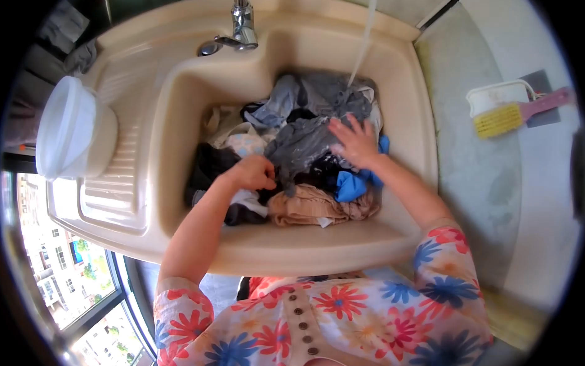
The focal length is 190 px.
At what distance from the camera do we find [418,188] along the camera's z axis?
1.109 ft

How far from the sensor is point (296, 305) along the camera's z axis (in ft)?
0.721

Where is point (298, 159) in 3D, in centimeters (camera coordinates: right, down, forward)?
(1.3, -5.5, 44.4)

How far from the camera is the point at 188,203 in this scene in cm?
38.4

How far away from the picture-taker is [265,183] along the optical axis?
1.210 feet

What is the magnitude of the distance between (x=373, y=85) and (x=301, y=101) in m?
0.248

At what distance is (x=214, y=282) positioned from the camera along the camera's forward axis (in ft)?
3.811

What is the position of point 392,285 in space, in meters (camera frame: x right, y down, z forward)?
(0.130, 0.136, 0.199)

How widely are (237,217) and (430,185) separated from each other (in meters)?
0.439

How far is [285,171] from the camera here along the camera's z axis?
0.413 m

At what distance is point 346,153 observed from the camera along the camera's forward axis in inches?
16.99

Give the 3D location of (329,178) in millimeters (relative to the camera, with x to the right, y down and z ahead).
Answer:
(90, -12, 462)

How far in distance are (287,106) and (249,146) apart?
0.467 feet

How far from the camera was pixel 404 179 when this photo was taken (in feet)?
1.202

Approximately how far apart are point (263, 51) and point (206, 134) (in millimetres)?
252

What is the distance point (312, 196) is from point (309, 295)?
227mm

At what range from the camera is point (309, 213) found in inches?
16.57

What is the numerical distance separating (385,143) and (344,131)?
13.0 centimetres
